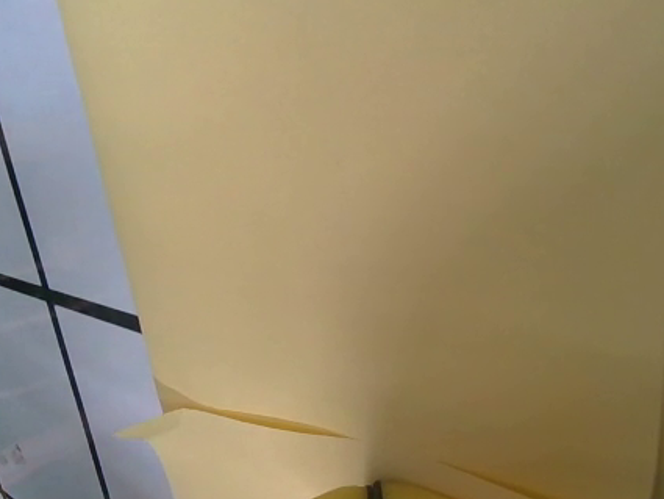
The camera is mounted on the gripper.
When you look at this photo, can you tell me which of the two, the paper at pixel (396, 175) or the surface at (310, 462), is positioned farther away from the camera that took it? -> surface at (310, 462)
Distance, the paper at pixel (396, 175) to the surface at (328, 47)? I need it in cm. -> 1.7
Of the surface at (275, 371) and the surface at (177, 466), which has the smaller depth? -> surface at (275, 371)
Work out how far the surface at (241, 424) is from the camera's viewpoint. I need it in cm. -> 11.0
